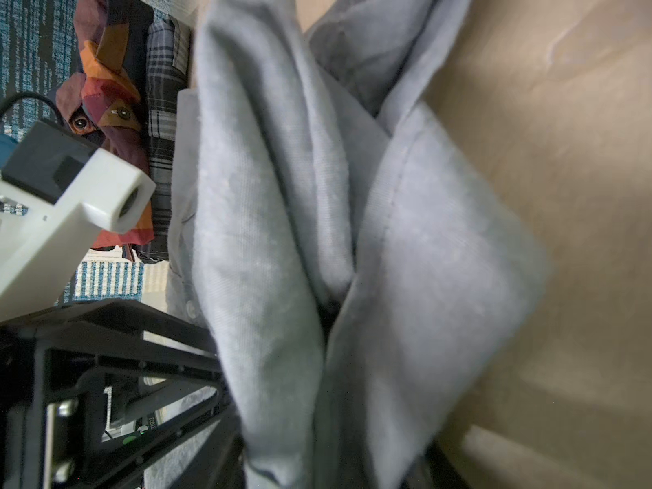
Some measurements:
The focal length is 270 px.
Of the spot at pixel (18, 345) and the spot at pixel (508, 101), the more distant from the viewpoint is the spot at pixel (18, 345).
Of the spot at pixel (612, 340) and the spot at pixel (25, 67), the more distant from the viewpoint is the spot at pixel (25, 67).
Of the spot at pixel (45, 126) and the spot at pixel (573, 418), the more distant from the viewpoint is the spot at pixel (45, 126).
Measured from the camera, the spot at pixel (206, 102) is 6.4 centimeters away.
The straight-line distance between the spot at pixel (612, 340) and the spot at pixel (206, 102) is 10.0 centimeters.
